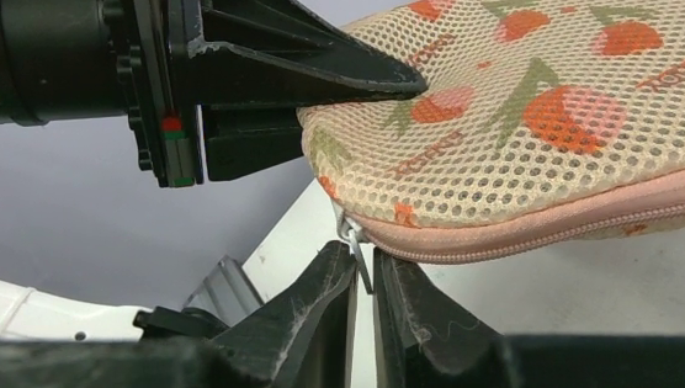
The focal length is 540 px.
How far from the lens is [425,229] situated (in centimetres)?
11.6

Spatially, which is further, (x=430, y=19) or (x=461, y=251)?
(x=430, y=19)

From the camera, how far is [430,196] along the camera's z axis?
11.9cm

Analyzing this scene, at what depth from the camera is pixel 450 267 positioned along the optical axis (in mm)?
435

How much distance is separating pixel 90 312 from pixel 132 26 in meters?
0.285

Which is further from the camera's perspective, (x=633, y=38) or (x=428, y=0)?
(x=428, y=0)

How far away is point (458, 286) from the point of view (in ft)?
1.363

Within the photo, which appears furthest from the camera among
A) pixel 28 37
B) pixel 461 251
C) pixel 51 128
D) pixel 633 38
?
pixel 51 128

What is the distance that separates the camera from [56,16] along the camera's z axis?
17.1 cm

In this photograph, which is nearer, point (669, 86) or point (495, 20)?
point (669, 86)

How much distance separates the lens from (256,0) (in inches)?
7.95

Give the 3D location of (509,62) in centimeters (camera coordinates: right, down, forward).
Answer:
(5.1, -4.0, 16.0)

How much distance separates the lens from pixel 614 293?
1.066 feet

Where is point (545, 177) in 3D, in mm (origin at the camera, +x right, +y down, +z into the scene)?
(42, -3, 108)

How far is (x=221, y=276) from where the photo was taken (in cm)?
68.4

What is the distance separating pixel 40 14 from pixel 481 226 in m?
0.151

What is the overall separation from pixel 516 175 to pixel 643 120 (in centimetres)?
3.2

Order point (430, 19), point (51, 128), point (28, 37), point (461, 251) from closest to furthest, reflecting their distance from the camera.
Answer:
1. point (461, 251)
2. point (28, 37)
3. point (430, 19)
4. point (51, 128)

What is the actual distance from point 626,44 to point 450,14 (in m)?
0.077

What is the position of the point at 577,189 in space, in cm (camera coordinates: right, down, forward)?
(4.7, -0.1, 10.4)

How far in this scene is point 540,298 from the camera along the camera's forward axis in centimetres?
35.9

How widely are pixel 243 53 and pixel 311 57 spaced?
0.101 feet

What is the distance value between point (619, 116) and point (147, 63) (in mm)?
130
